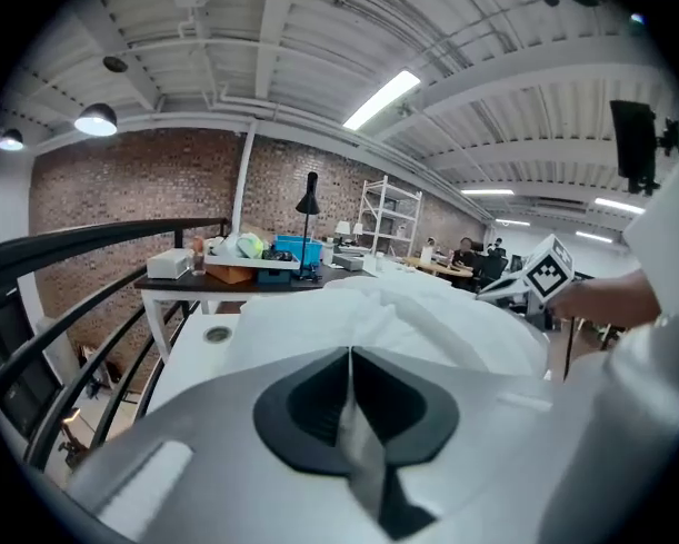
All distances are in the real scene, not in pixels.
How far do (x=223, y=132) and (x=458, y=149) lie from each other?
163.84 inches

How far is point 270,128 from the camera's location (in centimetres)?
208.7

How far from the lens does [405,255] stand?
3952 millimetres

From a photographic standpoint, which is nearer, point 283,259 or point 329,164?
point 283,259

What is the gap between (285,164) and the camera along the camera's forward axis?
238.3 centimetres

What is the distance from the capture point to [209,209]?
211.9cm

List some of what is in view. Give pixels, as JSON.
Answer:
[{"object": "pillowcase", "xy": [430, 318]}]

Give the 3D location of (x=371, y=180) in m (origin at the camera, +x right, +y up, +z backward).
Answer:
(0.639, 1.827, -3.066)

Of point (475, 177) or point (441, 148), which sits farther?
point (475, 177)

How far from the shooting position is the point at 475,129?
165.5 centimetres

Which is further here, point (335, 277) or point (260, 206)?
point (260, 206)

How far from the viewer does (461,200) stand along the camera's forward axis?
4.17m

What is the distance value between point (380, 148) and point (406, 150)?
0.97 m

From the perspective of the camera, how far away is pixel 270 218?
254.7 cm

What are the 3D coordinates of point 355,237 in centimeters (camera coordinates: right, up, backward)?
(29.7, 66.1, -316.2)

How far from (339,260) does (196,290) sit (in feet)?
2.76

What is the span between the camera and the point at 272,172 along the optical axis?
7.721 ft

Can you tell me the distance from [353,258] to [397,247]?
293.9 cm
